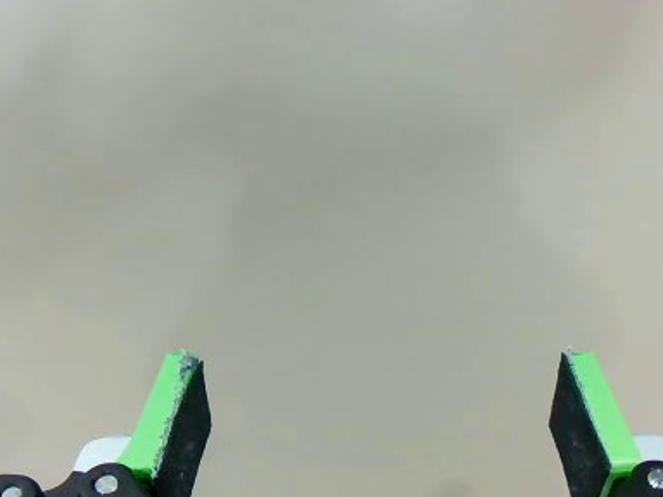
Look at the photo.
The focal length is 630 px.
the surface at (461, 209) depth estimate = 12.7 inches
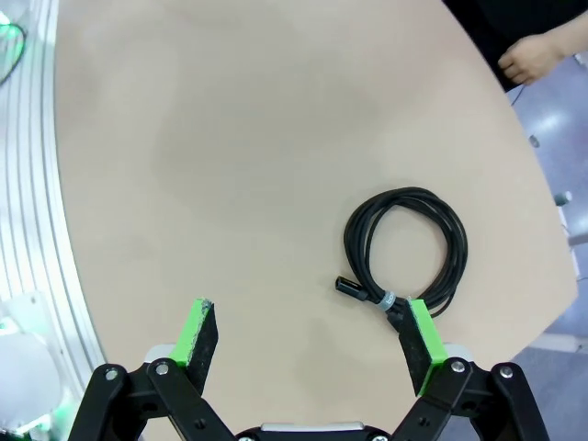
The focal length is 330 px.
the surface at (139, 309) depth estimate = 11.4 inches
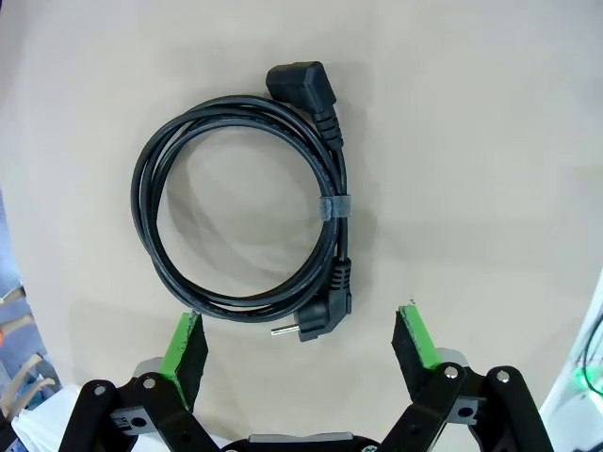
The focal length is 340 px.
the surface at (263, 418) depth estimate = 11.9 inches
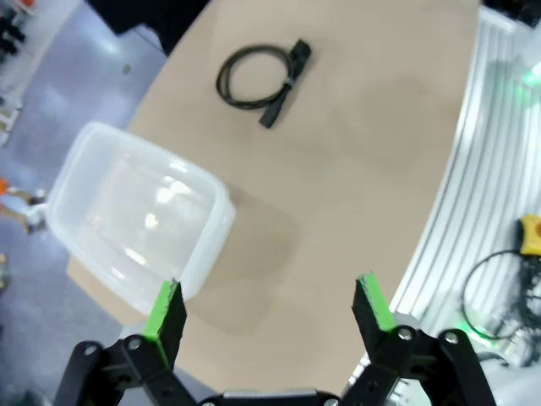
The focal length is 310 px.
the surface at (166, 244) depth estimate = 20.1 inches
